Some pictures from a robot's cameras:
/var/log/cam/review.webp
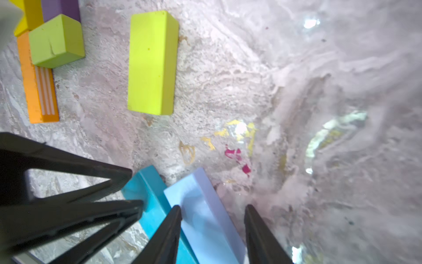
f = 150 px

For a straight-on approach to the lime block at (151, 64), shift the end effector 0.040 m to the left and 0.080 m up.
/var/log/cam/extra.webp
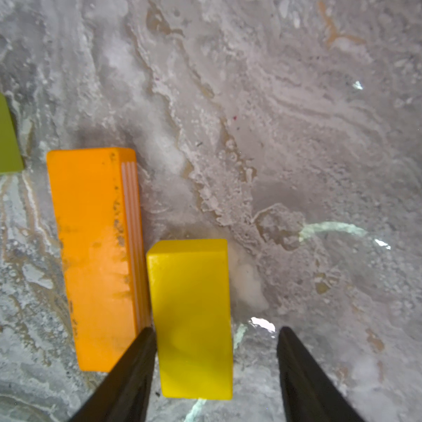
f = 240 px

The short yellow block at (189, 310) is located 0.017 m from the end effector's fingertips.
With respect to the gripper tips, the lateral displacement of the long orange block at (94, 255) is 0.046 m to the left.
